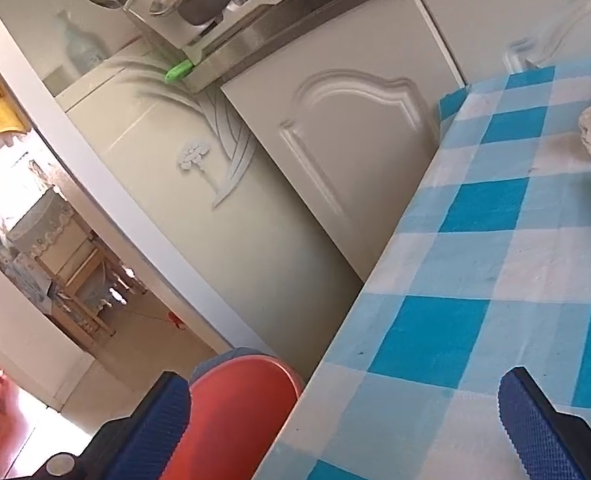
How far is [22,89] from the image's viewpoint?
1.729ft

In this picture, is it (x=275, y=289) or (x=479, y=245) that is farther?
(x=275, y=289)

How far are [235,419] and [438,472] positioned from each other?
14.65 inches

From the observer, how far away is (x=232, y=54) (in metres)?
0.60

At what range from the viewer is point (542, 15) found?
334 millimetres

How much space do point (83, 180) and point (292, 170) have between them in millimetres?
369

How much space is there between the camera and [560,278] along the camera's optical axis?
0.605 ft

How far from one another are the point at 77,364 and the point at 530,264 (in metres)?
2.68

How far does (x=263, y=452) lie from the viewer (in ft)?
1.64

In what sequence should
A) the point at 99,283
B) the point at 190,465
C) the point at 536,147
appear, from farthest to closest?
the point at 99,283 → the point at 190,465 → the point at 536,147

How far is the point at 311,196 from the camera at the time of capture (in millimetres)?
784

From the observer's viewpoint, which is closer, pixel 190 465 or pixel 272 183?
pixel 190 465

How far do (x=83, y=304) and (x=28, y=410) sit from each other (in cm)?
111.8

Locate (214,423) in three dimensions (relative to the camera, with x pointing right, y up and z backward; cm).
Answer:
(-10.3, -22.0, -46.7)

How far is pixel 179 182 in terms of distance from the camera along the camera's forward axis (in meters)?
0.75

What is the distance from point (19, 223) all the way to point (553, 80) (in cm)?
253.9

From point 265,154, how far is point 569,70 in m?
0.62

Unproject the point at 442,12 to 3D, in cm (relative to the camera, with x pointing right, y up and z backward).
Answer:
(15.6, 25.8, -39.9)

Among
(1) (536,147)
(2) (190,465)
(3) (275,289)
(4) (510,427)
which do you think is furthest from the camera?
(3) (275,289)

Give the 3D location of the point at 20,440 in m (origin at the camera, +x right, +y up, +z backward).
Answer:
(-1.996, -1.351, -2.235)

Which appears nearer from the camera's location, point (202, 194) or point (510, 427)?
point (510, 427)

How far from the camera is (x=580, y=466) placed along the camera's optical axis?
0.192 feet

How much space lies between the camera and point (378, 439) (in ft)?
0.60
